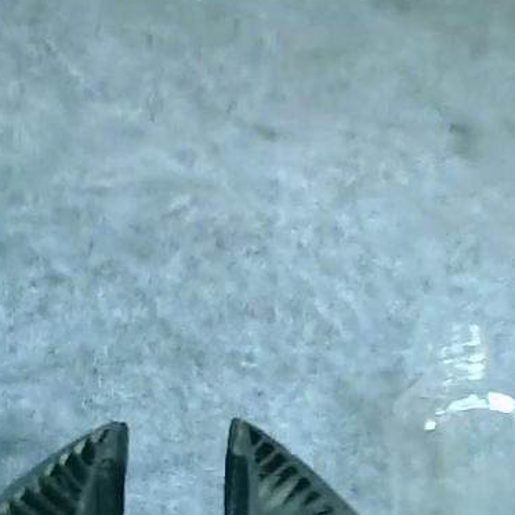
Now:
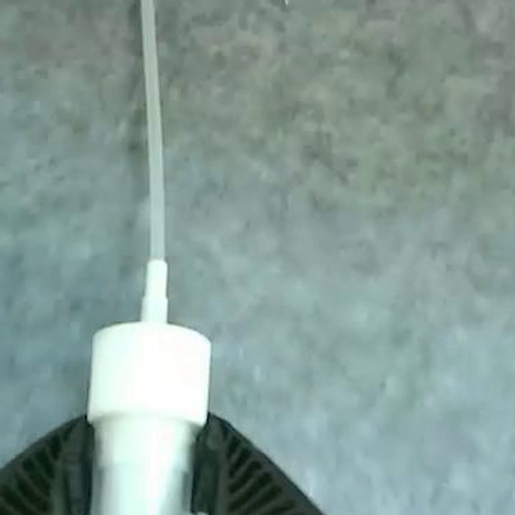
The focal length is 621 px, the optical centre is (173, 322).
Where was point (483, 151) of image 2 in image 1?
out of view
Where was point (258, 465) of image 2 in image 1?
on the gripper
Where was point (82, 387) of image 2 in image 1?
out of view
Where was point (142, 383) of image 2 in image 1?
out of view
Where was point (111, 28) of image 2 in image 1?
out of view
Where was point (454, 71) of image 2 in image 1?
out of view
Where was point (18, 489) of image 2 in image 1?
on the gripper
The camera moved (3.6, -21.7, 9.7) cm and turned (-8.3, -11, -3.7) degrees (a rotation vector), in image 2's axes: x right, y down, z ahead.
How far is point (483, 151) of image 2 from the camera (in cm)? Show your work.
Same point in image 1: out of view, so can't triangulate
Estimated depth ≈ 14.5 cm
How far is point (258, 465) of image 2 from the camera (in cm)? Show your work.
Same point in image 1: it moves with the camera, so can't triangulate
Estimated depth ≈ 10.7 cm
